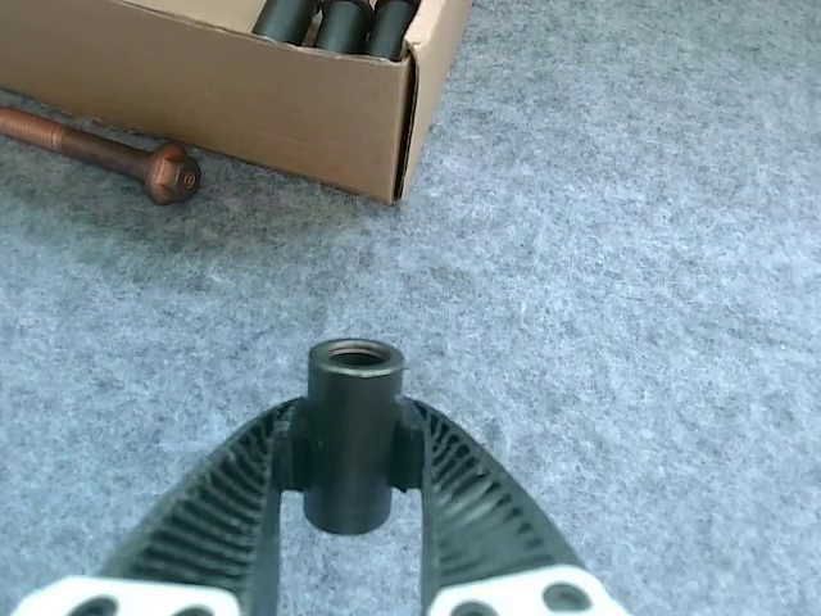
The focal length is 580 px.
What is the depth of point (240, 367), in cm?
17.5
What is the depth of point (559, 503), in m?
0.167
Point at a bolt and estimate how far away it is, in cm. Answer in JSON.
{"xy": [167, 170], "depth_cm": 18.5}
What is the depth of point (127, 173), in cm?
19.3
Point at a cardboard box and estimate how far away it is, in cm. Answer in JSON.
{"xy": [172, 69], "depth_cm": 16.5}
